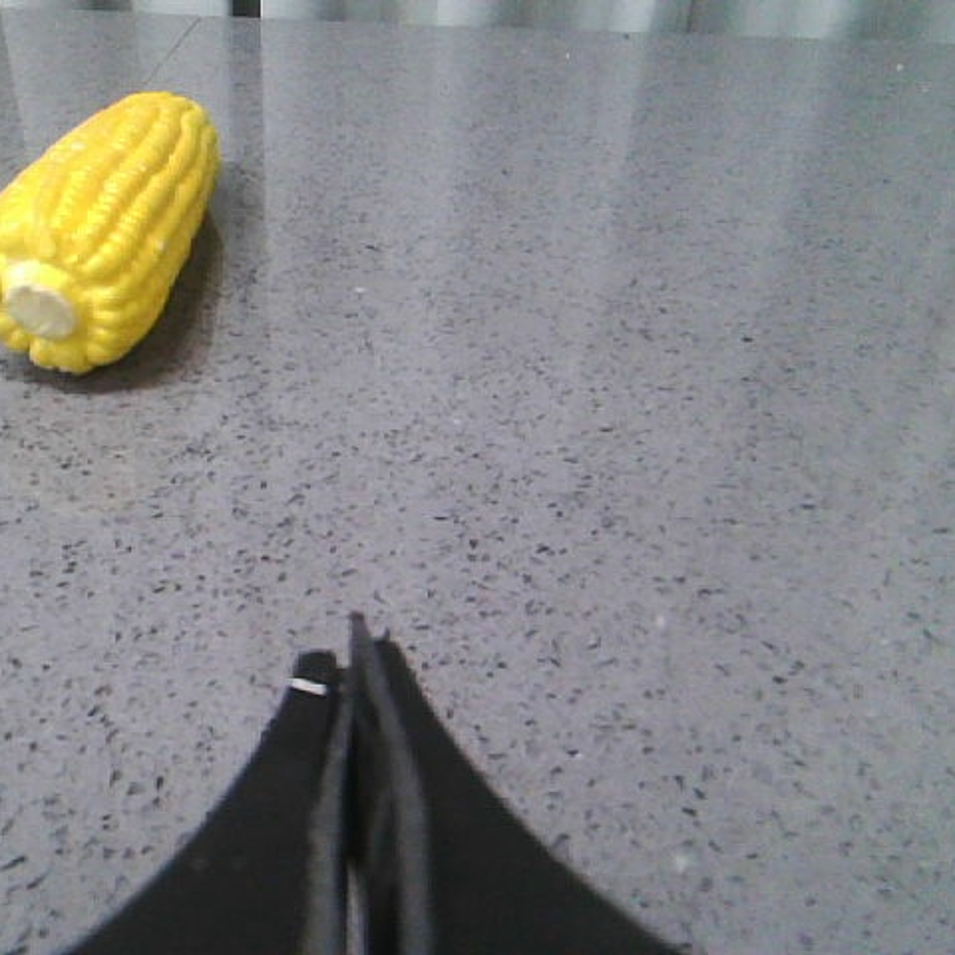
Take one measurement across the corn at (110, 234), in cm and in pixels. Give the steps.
True span: about 5.3 cm
Opposite edges: (37, 161), (167, 292)
Span in pixels = sqrt((167 - 37)^2 + (292 - 161)^2) = 185 px
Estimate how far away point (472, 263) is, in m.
0.336
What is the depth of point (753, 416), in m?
0.260
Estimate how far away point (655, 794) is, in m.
0.164
